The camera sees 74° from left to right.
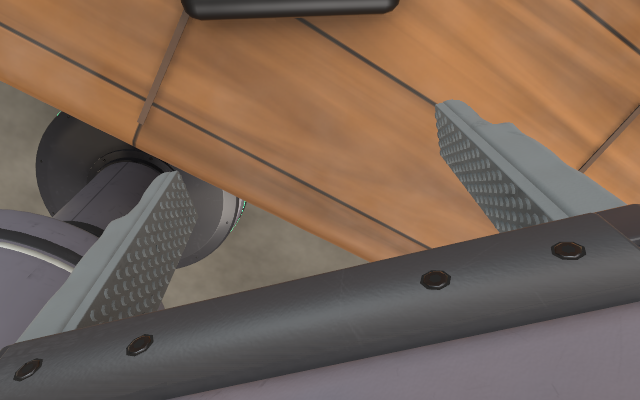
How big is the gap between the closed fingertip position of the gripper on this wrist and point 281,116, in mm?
100

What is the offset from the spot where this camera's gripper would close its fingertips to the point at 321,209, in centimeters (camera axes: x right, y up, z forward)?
(0.5, -2.3, 12.2)

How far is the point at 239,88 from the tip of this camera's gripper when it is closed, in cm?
10.7

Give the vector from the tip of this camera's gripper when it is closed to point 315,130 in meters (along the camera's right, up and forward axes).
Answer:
(0.001, 0.030, 0.095)

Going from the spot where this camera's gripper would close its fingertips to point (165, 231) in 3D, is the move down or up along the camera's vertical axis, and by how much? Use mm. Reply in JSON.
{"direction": "down", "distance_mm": 28}

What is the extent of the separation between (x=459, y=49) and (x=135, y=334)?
24.6cm

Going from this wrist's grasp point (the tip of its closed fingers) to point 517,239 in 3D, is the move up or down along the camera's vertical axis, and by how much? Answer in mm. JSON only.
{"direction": "down", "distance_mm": 23}

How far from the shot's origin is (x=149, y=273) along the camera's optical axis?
0.139 meters

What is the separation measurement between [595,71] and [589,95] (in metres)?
0.015

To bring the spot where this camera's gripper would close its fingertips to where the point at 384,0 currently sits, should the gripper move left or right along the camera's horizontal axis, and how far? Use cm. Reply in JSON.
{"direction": "right", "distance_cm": 3.8}

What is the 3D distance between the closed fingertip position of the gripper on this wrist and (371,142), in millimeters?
110

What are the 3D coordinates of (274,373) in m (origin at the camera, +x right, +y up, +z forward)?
(-0.007, -0.025, 0.062)

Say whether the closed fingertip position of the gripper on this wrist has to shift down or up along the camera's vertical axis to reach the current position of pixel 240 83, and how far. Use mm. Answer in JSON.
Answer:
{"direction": "up", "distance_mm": 56}

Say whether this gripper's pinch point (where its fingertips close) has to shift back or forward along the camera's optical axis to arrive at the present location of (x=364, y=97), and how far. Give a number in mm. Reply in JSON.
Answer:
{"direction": "forward", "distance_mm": 86}

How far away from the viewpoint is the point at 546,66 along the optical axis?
266 millimetres

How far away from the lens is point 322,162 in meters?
0.291

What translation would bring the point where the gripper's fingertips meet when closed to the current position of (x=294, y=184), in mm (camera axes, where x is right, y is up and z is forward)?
(-13, -5, 113)

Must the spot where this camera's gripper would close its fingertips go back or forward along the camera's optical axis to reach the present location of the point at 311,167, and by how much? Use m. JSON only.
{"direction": "forward", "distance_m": 0.107}

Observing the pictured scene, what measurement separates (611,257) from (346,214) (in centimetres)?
24.8

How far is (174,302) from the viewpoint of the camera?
135.8 centimetres
